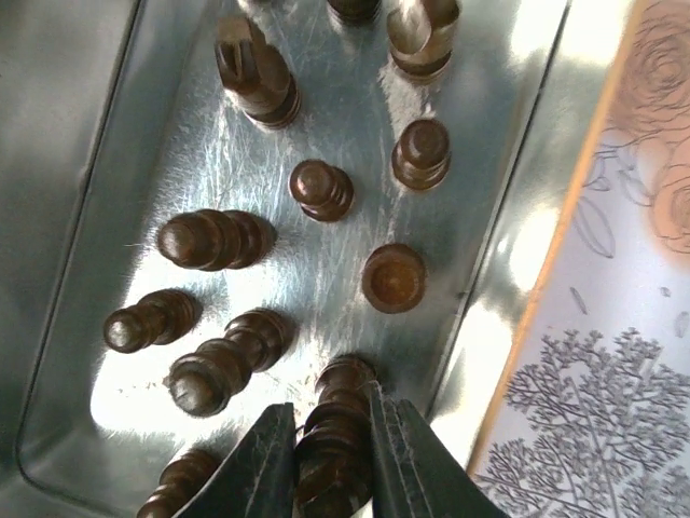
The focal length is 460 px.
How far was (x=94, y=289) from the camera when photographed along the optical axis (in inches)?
5.33

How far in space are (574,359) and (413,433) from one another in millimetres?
88

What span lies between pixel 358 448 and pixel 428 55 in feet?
0.283

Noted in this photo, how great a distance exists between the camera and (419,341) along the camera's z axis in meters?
0.138

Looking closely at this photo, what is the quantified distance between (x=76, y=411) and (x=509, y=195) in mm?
145

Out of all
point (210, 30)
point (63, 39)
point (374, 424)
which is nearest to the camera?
point (374, 424)

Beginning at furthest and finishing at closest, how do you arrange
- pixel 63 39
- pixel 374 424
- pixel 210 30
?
pixel 210 30 > pixel 63 39 > pixel 374 424

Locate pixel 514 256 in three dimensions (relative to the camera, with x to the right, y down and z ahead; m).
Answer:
(0.049, -0.001, 0.135)

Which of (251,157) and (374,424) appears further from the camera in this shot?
(251,157)

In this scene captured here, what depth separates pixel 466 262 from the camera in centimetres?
13.6

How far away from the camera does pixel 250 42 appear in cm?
9.5

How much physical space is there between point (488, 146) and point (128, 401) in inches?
5.18

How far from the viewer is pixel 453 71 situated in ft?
0.435

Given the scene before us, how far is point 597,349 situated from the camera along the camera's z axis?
0.141 meters

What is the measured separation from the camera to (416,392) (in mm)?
139

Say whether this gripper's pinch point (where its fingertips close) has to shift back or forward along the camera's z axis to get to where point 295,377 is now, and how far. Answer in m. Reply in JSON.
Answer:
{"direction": "forward", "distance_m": 0.043}

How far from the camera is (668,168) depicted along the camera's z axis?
13.8cm

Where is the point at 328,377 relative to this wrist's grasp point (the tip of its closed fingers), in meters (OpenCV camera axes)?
(-0.004, -0.003, 0.031)

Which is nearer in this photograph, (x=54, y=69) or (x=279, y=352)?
(x=54, y=69)

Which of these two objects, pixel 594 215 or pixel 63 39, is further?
pixel 594 215

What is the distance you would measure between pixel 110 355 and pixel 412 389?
9.2 cm

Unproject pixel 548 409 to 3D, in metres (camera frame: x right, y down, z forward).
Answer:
(0.062, 0.046, 0.142)

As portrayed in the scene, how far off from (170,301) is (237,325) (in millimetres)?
20

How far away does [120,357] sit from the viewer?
0.137m

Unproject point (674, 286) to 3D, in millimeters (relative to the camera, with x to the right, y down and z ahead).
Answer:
(99, 8, 140)

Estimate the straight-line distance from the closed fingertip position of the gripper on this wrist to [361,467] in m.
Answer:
0.015

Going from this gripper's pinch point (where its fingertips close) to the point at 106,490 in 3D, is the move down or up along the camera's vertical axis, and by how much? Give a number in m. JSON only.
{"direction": "down", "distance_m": 0.037}
